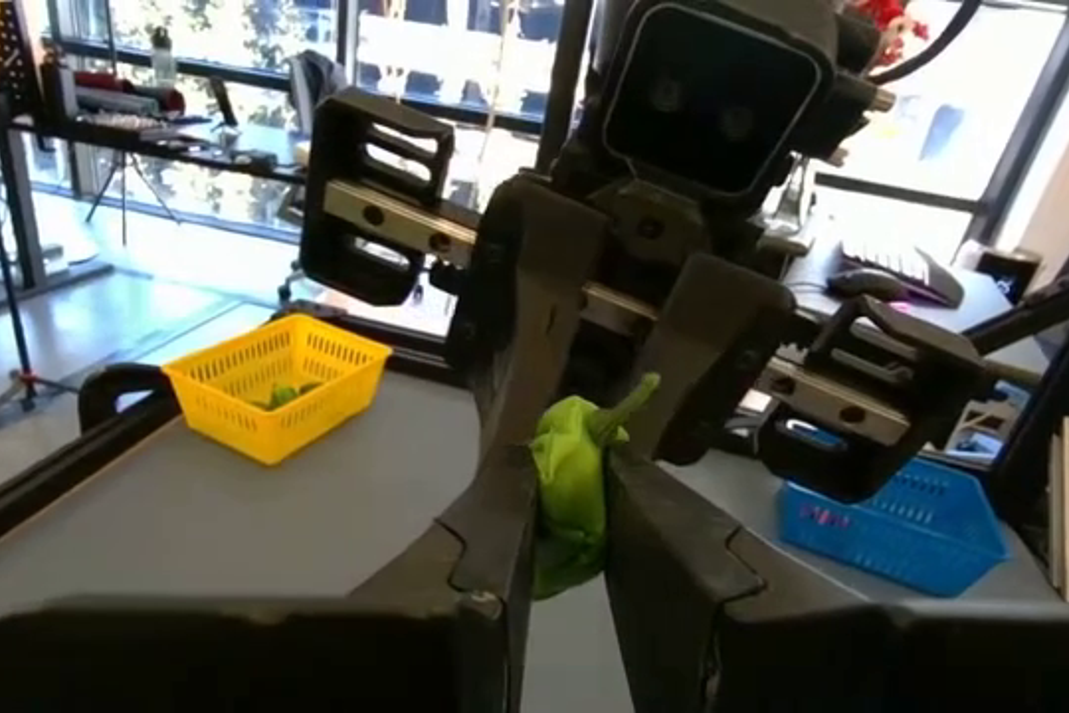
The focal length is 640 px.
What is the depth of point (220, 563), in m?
0.392
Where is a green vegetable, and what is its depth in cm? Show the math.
Pixel: (579, 426)
Edge pixels: (538, 596), (596, 407)
Apparent size = sqrt((596 - 538)**2 + (596 - 407)**2) = 198 px
True size ~ 3.1 cm
Depth = focal length * true size / apparent size = 640 * 3.1 / 198 = 10.0 cm
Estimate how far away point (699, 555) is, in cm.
6.7
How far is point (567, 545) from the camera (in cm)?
9.5
